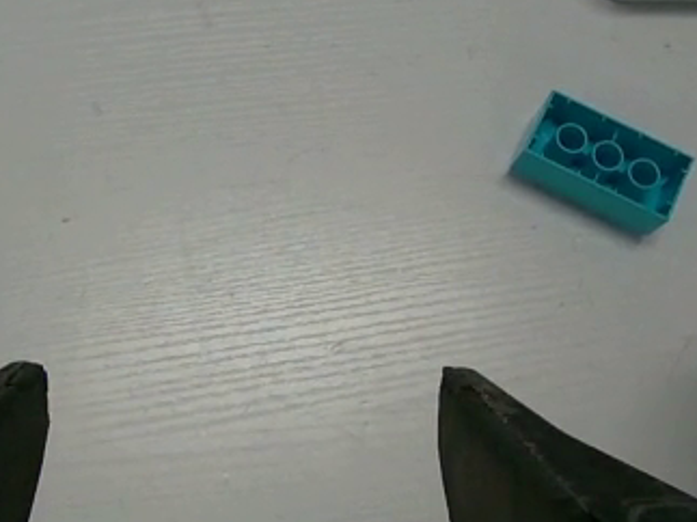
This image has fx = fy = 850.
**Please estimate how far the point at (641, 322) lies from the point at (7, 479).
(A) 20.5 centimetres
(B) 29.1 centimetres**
B

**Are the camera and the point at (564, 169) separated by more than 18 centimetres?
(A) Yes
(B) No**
A

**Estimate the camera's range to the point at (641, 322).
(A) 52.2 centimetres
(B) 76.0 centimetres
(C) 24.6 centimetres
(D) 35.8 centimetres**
D

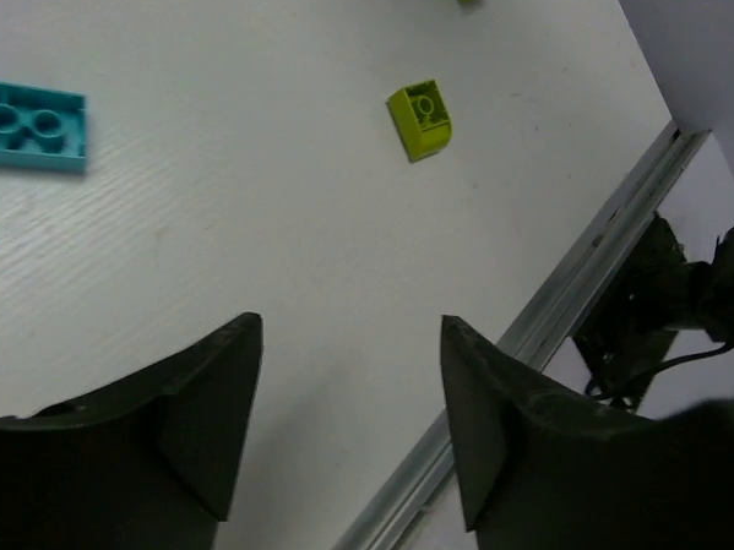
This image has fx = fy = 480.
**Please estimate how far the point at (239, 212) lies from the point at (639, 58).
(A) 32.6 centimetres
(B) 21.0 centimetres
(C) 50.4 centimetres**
C

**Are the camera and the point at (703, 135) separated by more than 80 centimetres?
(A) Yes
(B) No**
B

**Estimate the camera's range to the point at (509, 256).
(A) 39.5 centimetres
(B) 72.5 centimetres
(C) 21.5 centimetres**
A

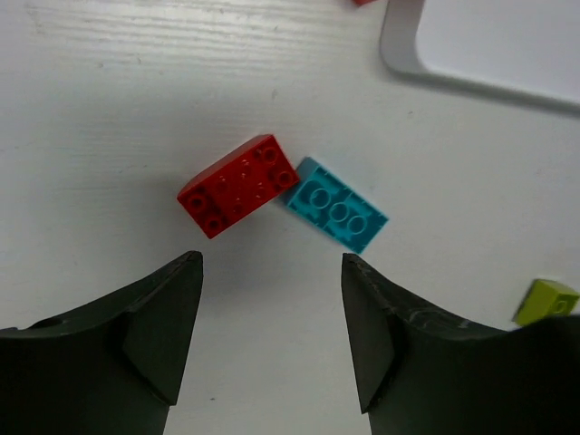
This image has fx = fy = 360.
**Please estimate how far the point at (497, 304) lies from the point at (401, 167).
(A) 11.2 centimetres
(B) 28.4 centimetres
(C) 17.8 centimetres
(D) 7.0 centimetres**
C

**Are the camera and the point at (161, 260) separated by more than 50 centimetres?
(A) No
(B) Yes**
A

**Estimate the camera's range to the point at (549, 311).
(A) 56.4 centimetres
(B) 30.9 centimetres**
B

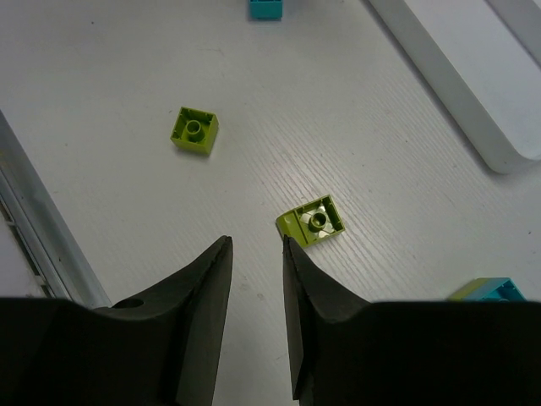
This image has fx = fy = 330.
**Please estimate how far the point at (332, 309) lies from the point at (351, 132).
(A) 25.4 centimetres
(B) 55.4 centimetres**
A

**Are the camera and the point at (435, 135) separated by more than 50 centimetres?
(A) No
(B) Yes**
A

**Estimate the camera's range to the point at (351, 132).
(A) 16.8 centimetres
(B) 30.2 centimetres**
B

